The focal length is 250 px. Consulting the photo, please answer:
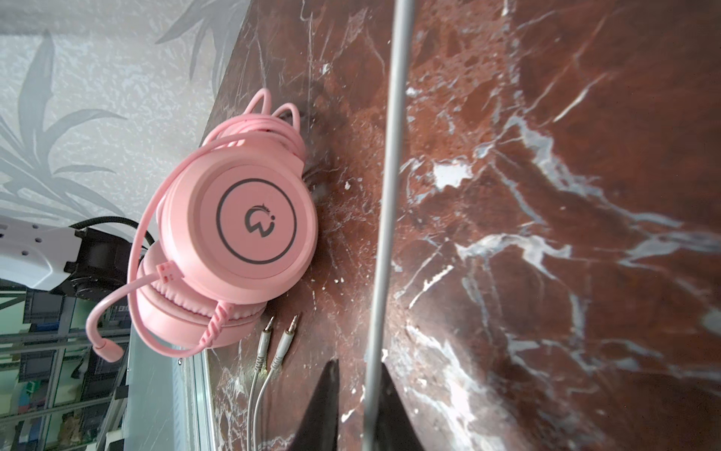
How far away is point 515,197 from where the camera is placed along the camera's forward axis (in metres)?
0.111

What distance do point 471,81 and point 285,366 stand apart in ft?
0.737

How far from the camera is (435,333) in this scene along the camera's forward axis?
0.411ft

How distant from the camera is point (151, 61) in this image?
1.650ft

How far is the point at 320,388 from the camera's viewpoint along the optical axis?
0.077m

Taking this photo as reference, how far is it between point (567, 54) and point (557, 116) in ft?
0.083

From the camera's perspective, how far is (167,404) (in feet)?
1.320

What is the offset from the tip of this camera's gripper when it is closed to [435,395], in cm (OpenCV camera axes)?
(4.1, 2.4, 2.6)

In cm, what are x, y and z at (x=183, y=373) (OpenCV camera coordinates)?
(-24.0, 19.6, 36.5)

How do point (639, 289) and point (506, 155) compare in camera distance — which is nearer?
point (639, 289)

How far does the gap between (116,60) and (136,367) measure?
25.50 inches

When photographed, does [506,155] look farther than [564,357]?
Yes

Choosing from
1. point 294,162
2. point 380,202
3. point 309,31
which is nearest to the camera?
point 380,202

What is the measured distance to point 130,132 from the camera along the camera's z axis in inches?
21.87

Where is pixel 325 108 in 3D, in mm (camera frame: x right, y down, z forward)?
(-24, -100, 230)

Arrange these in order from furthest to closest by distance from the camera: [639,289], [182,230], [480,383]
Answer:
[182,230]
[480,383]
[639,289]

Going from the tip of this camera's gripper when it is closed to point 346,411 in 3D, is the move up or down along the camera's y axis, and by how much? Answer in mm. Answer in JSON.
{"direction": "down", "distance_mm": 55}

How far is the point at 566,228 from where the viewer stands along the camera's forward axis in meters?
0.097

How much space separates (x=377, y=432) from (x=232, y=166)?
0.149m

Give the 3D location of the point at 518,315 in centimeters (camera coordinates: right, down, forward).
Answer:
(6.8, 3.3, 10.3)

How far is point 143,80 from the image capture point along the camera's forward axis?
0.514m

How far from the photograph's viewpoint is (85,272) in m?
0.313

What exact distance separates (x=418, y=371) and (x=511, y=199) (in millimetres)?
89

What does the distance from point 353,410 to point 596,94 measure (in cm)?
18.5

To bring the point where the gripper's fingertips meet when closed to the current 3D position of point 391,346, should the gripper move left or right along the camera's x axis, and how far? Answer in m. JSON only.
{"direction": "right", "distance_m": 0.023}

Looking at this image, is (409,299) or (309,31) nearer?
(409,299)

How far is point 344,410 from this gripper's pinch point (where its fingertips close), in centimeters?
8.4
